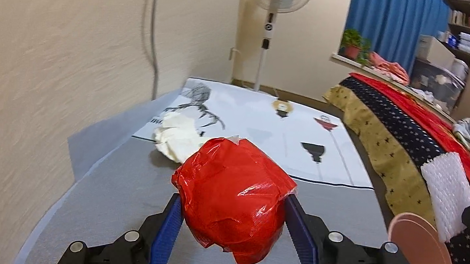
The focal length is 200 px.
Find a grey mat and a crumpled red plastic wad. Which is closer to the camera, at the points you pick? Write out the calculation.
Grey mat: at (103, 227), depth ≈ 18.4 cm
Crumpled red plastic wad: at (231, 194), depth ≈ 10.4 cm
Compare the depths: 10.4 < 18.4
Closer to the camera: crumpled red plastic wad
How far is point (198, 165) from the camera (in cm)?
11.9
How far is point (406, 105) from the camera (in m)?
0.553
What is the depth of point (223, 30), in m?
0.844
